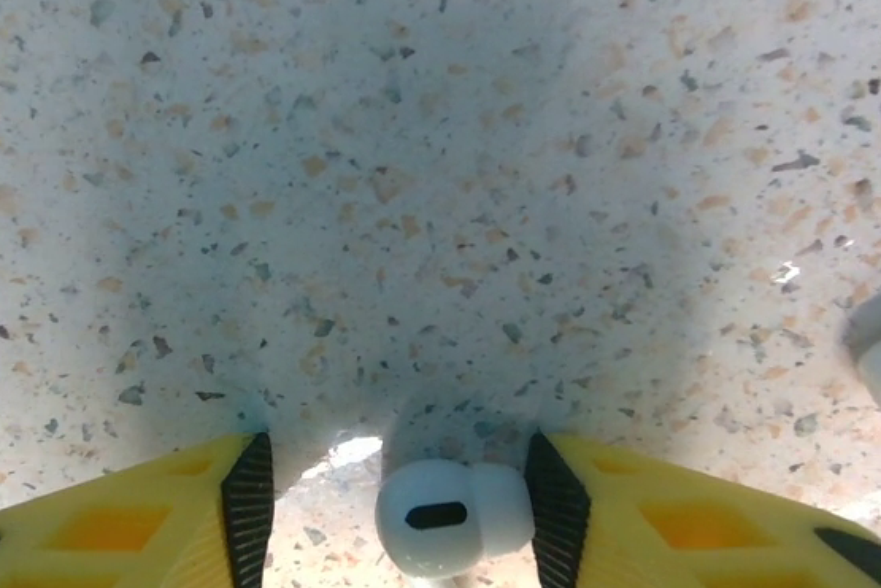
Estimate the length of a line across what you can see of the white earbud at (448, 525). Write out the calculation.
Real span ≈ 2.1 cm
Opposite edges: (396, 563), (518, 476)
Span in the image = √((518 - 396)² + (563 - 476)²) = 150 px
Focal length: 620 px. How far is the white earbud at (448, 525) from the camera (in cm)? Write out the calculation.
Distance from the camera = focal length × real span / span in the image = 620 × 2.1 / 150 = 8.7 cm
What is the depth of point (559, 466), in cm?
7.8
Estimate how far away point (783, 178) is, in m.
0.08
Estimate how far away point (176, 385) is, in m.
0.09
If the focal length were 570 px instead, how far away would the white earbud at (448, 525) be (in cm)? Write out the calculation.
Distance from the camera = focal length × real span / span in the image = 570 × 2.1 / 150 = 8.0 cm
